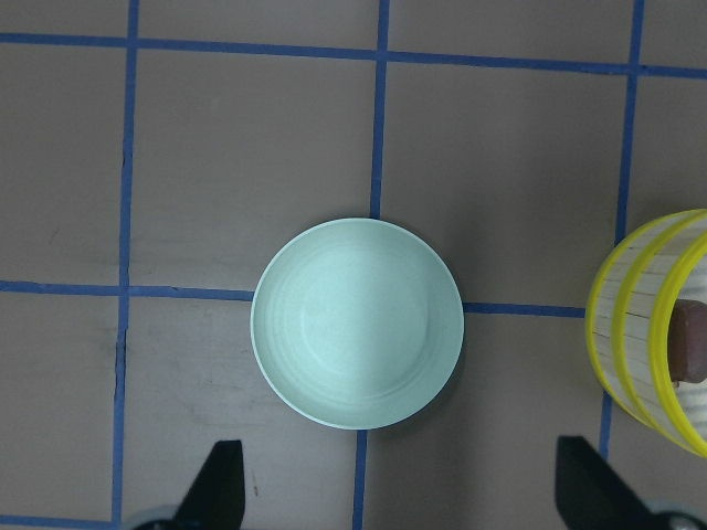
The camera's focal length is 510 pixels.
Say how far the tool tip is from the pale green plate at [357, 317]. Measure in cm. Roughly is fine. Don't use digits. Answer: thirty-four centimetres
